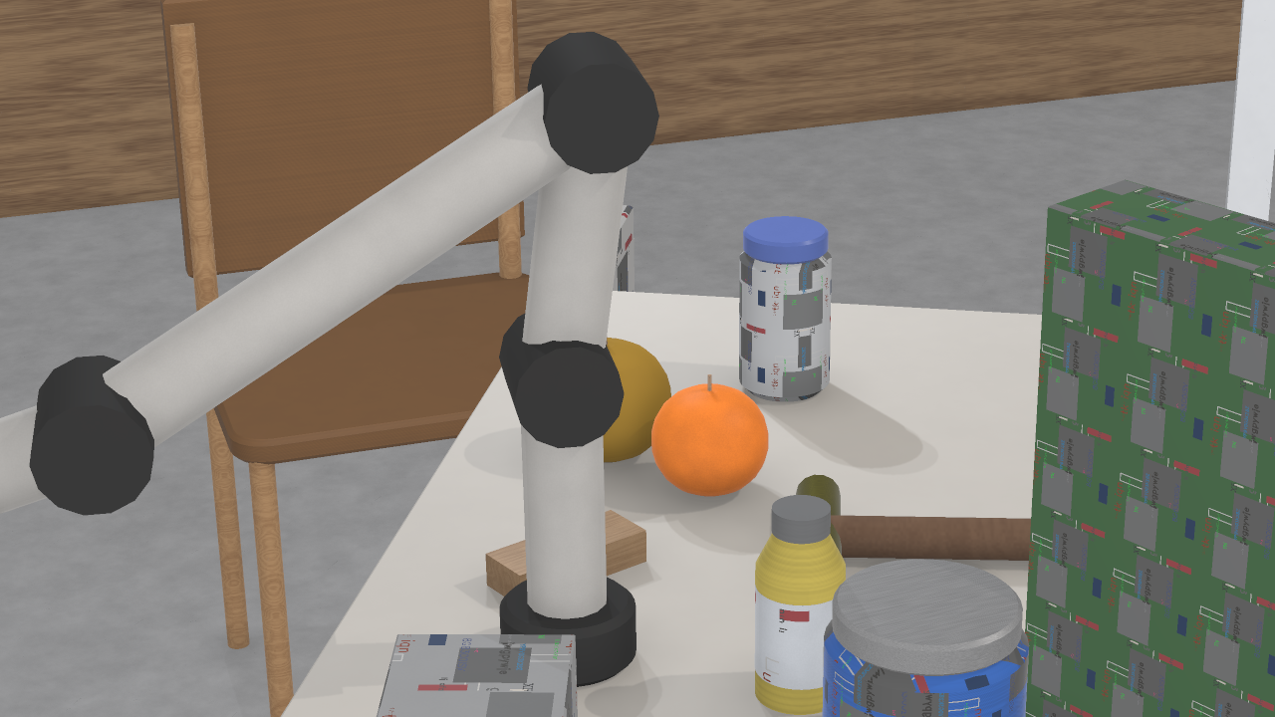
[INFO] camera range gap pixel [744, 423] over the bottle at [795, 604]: 0.23m
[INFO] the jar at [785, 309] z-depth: 1.57m
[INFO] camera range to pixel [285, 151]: 2.86m
